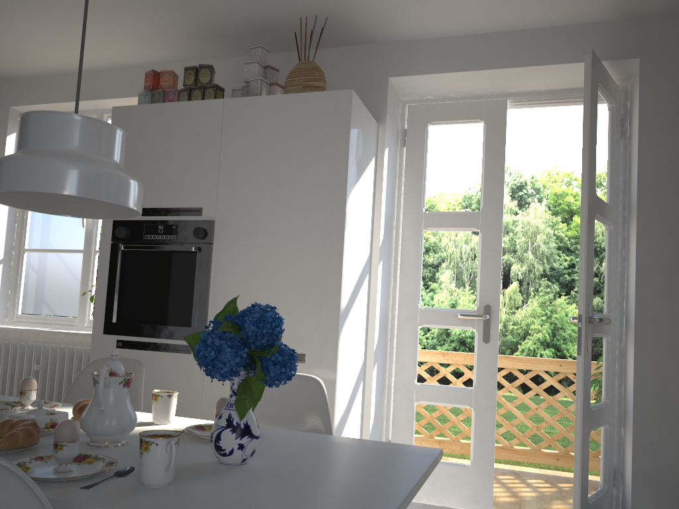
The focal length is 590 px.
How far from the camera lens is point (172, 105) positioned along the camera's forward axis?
3.10 m

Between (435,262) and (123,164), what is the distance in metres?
10.9

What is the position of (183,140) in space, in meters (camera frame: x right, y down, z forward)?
(-0.81, -0.71, 3.06)

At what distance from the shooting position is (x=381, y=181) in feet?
10.6

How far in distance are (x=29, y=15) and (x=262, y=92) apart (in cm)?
143

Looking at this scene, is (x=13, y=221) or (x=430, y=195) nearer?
(x=13, y=221)

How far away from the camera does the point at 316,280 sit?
2760mm

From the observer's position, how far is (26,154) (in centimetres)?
140

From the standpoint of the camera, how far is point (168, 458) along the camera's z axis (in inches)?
43.1

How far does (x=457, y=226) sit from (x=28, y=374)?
2.82 meters

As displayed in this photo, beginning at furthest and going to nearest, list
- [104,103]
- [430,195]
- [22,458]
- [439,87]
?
1. [430,195]
2. [104,103]
3. [439,87]
4. [22,458]

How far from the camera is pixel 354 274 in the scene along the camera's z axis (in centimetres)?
291

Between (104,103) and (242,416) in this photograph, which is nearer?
(242,416)

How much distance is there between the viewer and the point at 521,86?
10.8 feet

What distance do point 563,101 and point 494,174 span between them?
557 millimetres

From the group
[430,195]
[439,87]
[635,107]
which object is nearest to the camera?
[635,107]

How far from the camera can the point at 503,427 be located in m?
5.31

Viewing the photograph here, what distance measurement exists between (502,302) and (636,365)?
929cm

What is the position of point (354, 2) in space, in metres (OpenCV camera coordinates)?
(0.07, -1.36, 2.92)

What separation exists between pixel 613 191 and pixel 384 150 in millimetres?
1218

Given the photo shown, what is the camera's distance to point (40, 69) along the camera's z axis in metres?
3.97

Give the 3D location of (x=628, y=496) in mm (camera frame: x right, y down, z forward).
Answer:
(1379, 1047, 2806)
